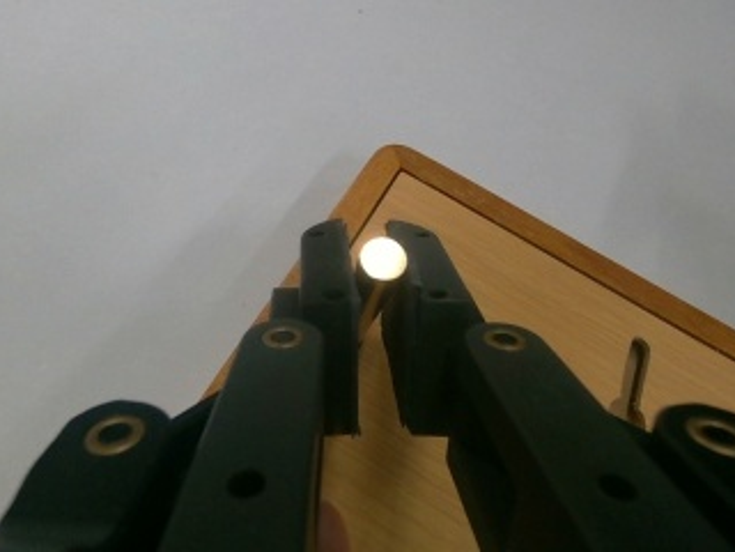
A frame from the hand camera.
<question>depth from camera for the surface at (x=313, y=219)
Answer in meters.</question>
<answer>The surface at (x=313, y=219) sits about 0.150 m away.</answer>
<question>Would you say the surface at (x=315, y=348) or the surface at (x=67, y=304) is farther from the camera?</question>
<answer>the surface at (x=67, y=304)</answer>
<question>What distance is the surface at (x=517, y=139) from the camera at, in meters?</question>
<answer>Roughly 0.192 m from the viewpoint.</answer>
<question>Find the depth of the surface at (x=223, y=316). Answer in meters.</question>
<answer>Roughly 0.129 m from the viewpoint.</answer>
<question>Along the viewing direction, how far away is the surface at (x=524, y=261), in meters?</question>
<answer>Around 0.144 m.</answer>
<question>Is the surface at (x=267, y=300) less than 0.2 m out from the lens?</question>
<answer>Yes.</answer>
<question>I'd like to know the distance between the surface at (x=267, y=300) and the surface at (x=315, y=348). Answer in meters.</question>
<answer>About 0.066 m.</answer>
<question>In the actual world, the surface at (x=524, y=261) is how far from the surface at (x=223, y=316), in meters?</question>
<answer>Somewhere around 0.085 m.</answer>
